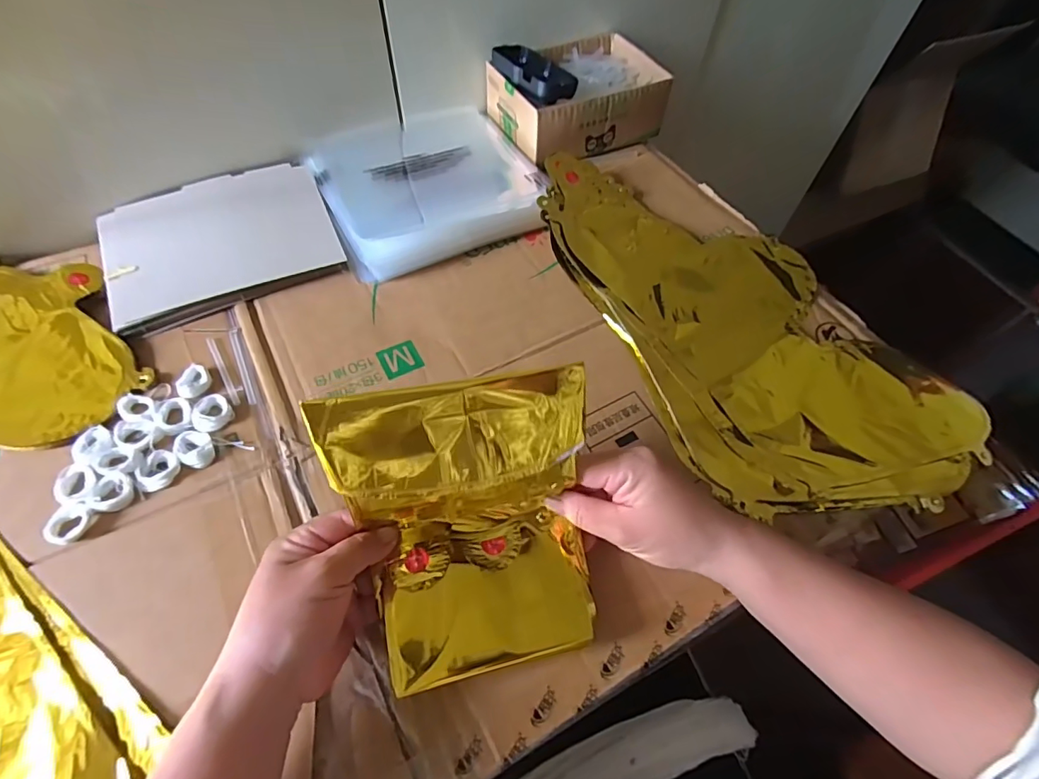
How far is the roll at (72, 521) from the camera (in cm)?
34.1
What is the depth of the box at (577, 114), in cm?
59.3
